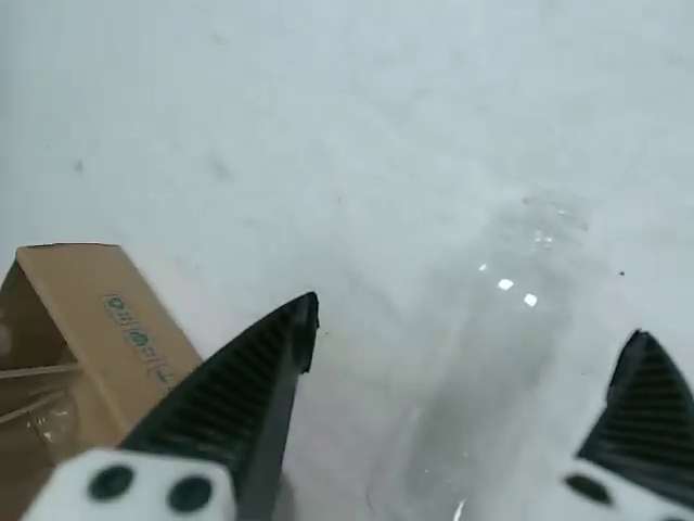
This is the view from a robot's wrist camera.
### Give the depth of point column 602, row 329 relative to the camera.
16 centimetres

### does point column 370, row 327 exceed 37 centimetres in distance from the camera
no

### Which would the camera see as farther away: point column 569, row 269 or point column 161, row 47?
point column 161, row 47

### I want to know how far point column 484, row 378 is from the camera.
18 centimetres

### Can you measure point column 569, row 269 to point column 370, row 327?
8 centimetres

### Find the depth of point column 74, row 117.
29 centimetres

